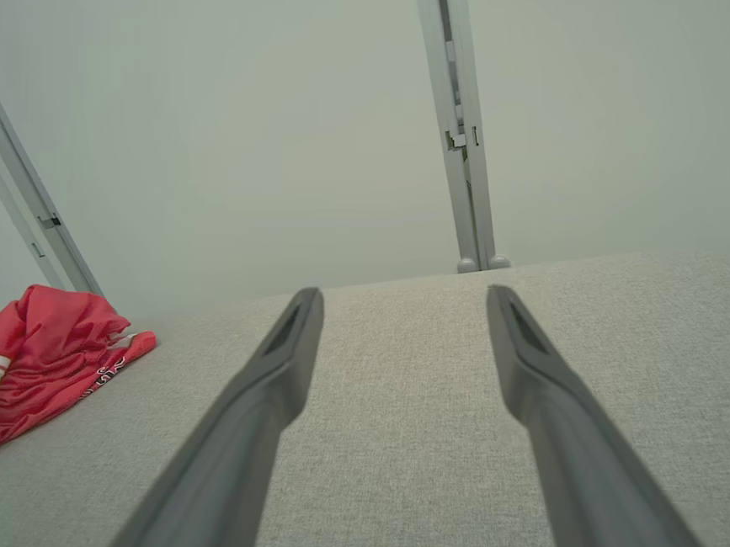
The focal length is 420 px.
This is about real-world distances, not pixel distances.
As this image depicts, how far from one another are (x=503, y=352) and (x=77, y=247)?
1283 millimetres

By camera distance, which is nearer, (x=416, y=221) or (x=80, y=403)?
(x=80, y=403)

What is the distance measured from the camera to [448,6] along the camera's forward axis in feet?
2.21

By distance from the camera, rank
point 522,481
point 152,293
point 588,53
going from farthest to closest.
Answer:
point 152,293 → point 588,53 → point 522,481

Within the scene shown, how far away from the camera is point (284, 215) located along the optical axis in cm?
92.4

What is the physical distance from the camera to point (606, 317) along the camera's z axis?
14.25 inches

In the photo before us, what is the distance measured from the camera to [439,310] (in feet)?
1.45

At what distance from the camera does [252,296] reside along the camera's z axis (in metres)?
1.05

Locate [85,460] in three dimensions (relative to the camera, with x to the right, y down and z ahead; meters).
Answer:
(-0.243, 0.163, 0.370)

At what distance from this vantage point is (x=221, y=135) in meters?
0.87

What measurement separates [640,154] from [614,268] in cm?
37.2

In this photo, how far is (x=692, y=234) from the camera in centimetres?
71.3

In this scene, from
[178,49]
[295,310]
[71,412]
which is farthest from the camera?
[178,49]

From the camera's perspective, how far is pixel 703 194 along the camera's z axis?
68.1 centimetres

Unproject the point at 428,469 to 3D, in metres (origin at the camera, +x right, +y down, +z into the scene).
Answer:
(0.042, 0.129, 0.270)

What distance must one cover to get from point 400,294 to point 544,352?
42.5cm

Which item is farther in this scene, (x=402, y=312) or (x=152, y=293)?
(x=152, y=293)

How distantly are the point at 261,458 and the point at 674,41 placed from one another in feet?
2.72

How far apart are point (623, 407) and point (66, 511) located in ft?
1.38

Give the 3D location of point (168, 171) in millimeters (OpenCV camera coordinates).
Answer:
(-436, -228, 941)

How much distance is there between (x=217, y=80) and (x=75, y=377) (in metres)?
0.61

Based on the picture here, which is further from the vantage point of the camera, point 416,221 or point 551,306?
point 416,221

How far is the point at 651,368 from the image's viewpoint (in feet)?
0.97
